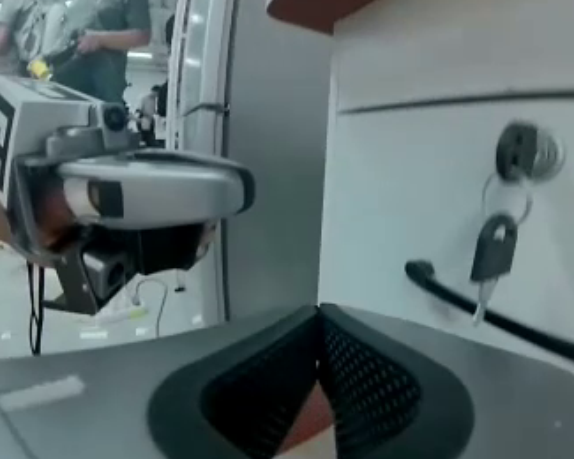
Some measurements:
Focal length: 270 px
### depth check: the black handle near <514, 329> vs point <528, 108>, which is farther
the black handle near <514, 329>

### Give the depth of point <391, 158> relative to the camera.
6.2 in

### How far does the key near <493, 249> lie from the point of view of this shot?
3.6 in

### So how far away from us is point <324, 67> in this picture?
22.5 in

